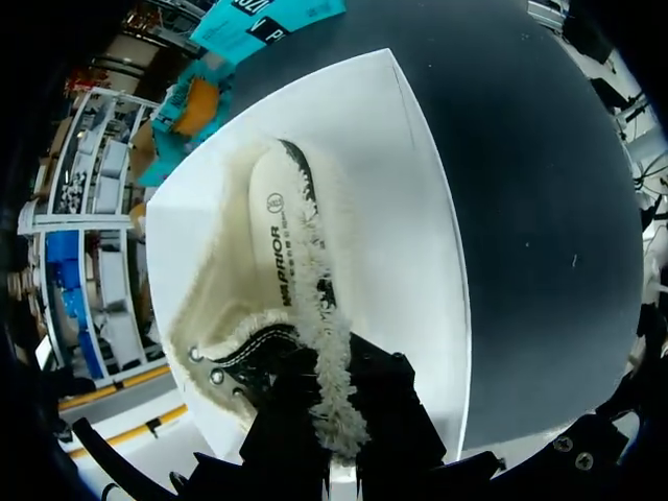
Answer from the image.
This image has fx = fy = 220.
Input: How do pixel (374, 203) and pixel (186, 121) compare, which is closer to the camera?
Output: Closer: pixel (374, 203)
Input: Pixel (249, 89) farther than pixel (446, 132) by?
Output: I'd say 10.9 cm.
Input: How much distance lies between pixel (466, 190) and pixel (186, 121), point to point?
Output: 160.6 cm or so.
